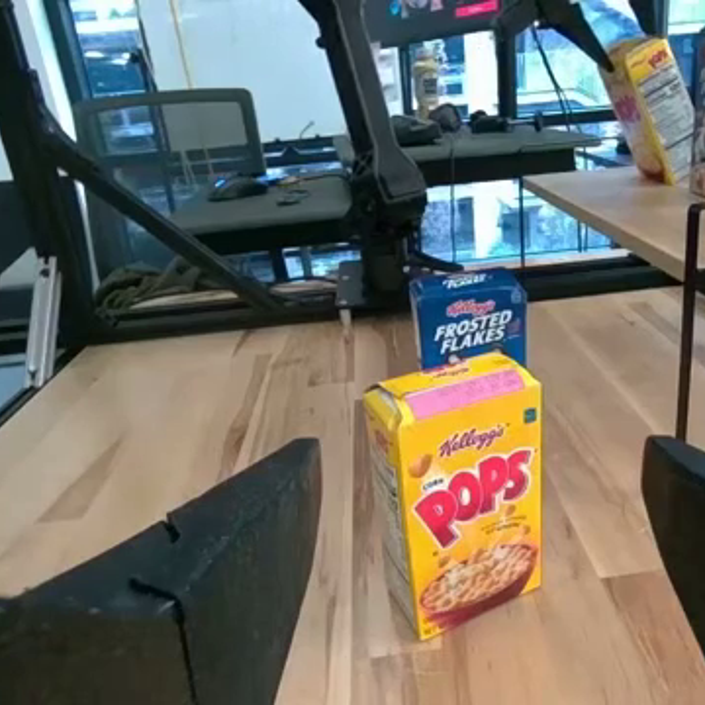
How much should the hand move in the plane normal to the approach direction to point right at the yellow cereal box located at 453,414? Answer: 0.001 m left, then 0.064 m down
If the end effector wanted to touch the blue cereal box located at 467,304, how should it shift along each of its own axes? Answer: 0.014 m right, then 0.062 m down, then 0.313 m forward
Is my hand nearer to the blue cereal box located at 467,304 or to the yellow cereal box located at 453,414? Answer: yellow cereal box
